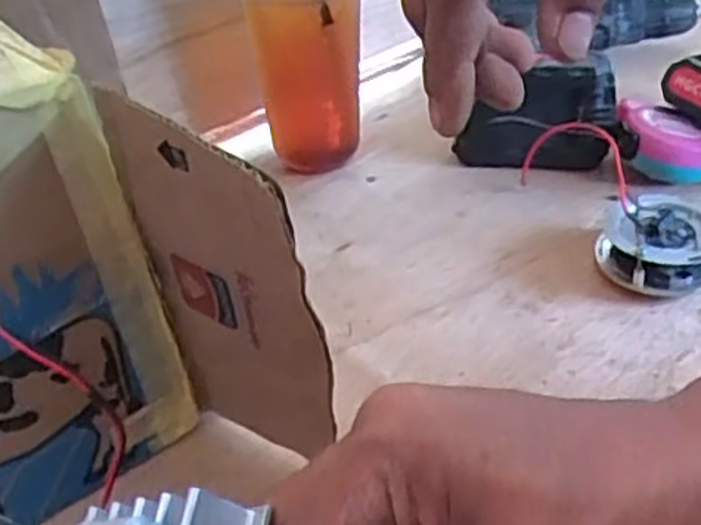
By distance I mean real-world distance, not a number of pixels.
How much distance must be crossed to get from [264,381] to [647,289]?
22.7 cm

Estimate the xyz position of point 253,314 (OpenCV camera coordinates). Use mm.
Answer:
(-39, 21, 364)

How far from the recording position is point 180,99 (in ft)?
2.008

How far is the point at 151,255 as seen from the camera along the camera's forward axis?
378 millimetres

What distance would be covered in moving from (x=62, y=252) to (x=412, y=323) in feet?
0.676

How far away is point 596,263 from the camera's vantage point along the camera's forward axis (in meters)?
0.514

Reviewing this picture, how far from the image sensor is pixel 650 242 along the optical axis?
48.3 centimetres

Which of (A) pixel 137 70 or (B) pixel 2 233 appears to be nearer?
(B) pixel 2 233

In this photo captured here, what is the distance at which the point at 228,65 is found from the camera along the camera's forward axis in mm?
603

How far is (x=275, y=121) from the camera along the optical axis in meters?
0.645

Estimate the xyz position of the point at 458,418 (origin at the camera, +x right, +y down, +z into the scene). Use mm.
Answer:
(26, 38, 215)

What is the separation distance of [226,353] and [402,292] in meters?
0.148

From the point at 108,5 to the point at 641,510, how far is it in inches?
18.34

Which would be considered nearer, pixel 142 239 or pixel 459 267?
pixel 142 239

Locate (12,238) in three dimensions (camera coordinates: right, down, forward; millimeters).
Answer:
(-125, -9, 342)

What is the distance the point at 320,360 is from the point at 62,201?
115 millimetres

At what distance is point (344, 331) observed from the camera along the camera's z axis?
49.1cm

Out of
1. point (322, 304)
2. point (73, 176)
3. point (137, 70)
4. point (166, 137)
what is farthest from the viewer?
point (137, 70)

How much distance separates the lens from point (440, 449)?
0.688 feet

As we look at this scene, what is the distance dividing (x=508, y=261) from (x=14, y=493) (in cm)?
29.2

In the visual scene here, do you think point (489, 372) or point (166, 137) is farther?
point (489, 372)

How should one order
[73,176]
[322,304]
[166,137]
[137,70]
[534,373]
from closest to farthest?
[166,137] < [73,176] < [534,373] < [322,304] < [137,70]

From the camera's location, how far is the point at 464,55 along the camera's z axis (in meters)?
0.307
